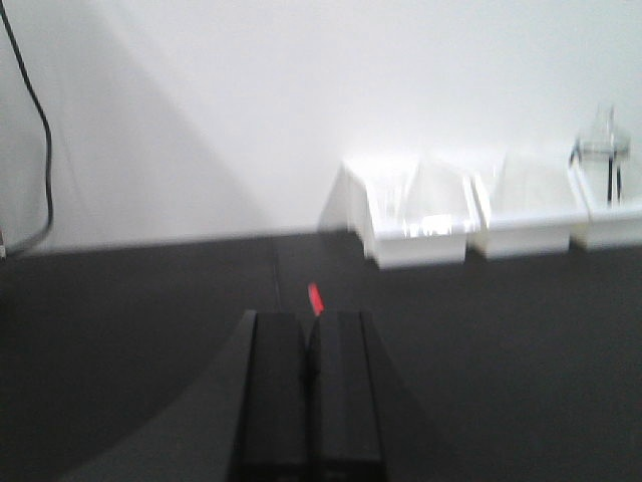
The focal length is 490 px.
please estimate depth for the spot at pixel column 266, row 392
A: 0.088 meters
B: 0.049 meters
A
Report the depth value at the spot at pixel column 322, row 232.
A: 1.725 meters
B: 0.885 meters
B
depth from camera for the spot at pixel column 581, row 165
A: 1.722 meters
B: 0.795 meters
B
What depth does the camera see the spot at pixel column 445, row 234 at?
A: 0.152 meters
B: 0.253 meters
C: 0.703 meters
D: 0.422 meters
C
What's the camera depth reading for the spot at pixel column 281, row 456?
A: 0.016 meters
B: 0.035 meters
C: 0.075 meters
C
